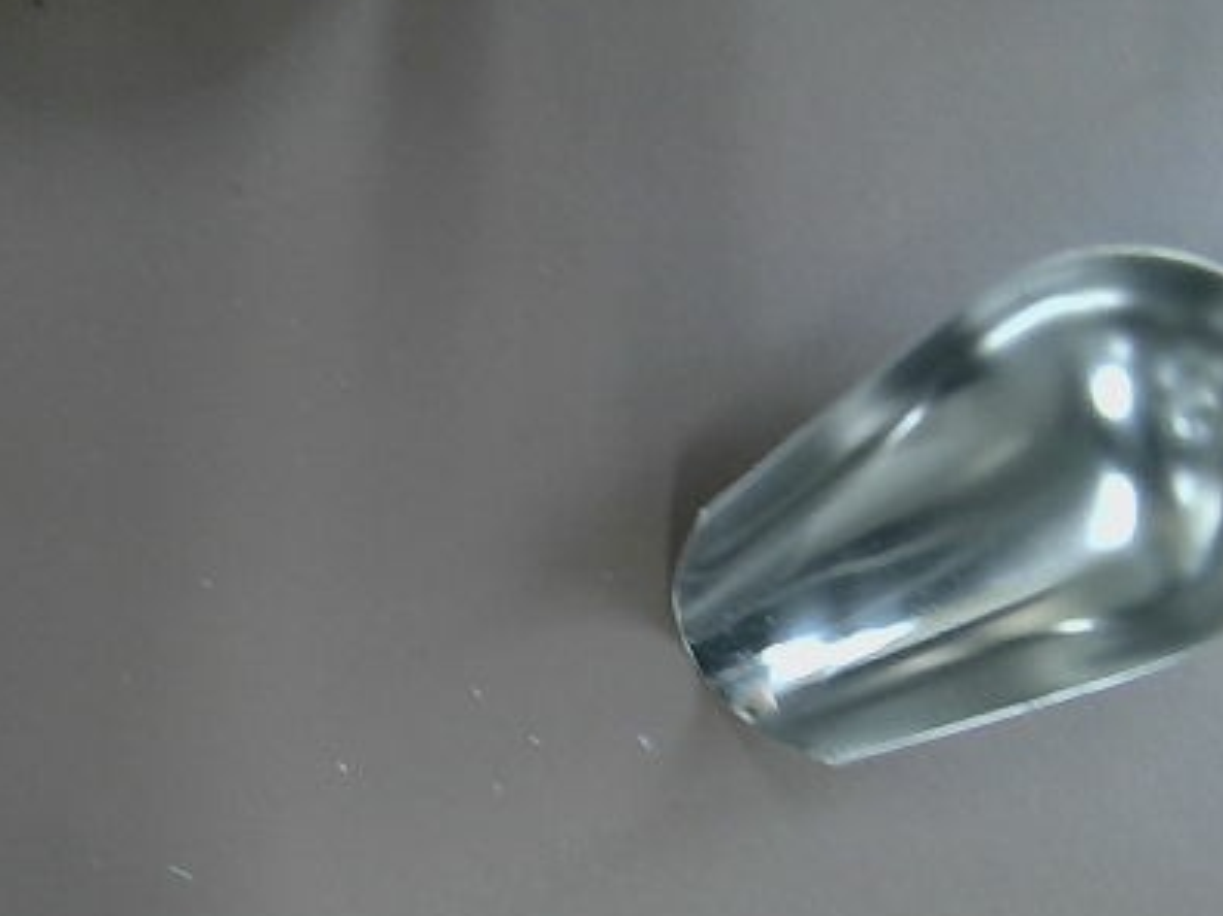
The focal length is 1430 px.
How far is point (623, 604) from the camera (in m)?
0.357
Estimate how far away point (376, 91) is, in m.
0.351
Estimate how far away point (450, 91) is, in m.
0.352
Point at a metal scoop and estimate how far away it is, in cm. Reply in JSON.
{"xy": [1082, 478], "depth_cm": 33.2}
